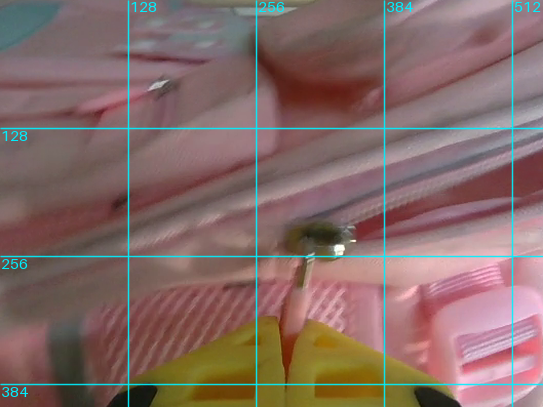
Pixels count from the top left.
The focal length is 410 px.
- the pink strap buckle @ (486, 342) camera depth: 11.2 centimeters.
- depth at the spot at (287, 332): 8.5 centimeters.
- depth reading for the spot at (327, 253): 9.6 centimeters.
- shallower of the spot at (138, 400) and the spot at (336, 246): The spot at (138, 400).
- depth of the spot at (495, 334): 11.2 centimeters.
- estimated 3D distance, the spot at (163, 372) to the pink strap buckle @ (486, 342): 9.0 centimeters.
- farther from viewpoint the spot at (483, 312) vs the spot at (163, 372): The spot at (483, 312).
